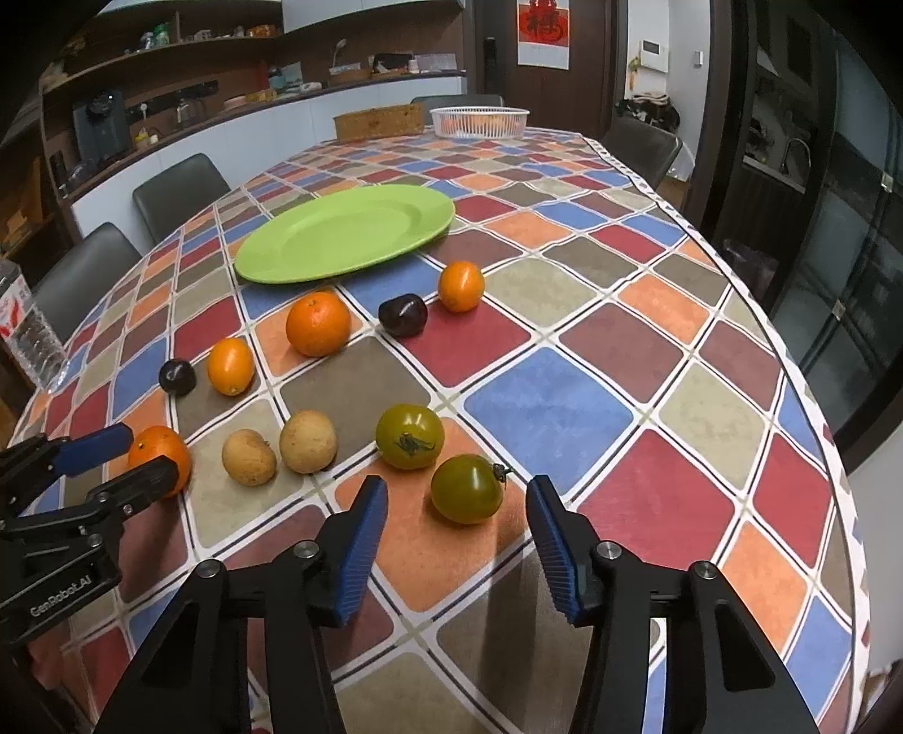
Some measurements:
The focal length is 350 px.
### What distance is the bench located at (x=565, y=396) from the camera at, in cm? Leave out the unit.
17.9

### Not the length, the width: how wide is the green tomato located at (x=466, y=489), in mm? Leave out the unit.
29

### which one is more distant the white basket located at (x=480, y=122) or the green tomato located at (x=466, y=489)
white basket

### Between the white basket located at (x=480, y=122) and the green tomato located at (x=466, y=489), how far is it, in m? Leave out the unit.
0.889

